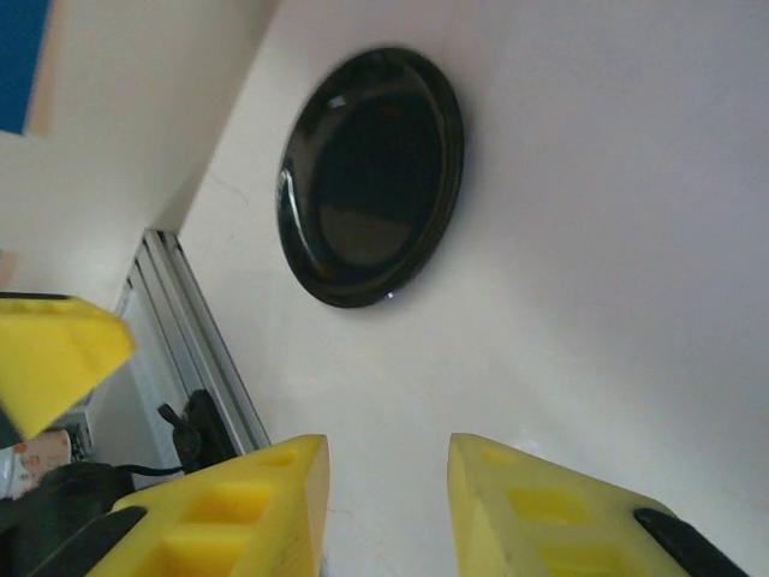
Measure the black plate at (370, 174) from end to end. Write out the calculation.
True size ≈ 14.5 cm
Endpoints: (328, 303), (412, 51)
Size in the image = √((412 - 328)² + (303 - 51)²) = 266 px
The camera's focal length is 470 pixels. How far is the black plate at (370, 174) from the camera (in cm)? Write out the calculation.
Distance = focal length · true size / size in the image = 470 · 14.5 / 266 = 25.6 cm
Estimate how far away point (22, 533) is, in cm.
26.9
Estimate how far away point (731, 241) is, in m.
0.163
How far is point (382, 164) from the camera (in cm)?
26.7
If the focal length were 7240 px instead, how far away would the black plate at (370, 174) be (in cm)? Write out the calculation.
Distance = focal length · true size / size in the image = 7240 · 14.5 / 266 = 394.7 cm
